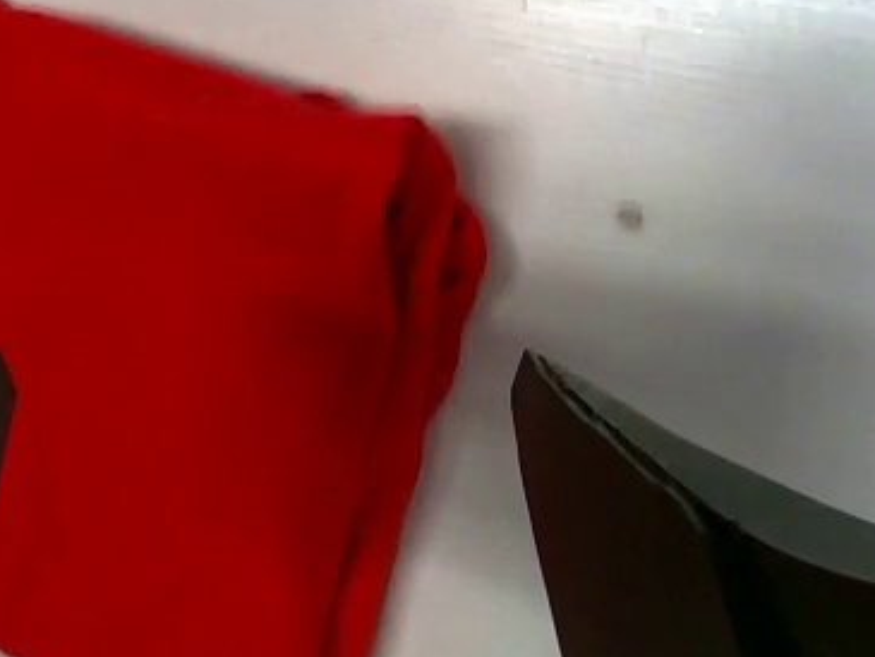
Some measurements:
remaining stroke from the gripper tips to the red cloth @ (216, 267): 7.6 cm
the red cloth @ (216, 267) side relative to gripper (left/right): left
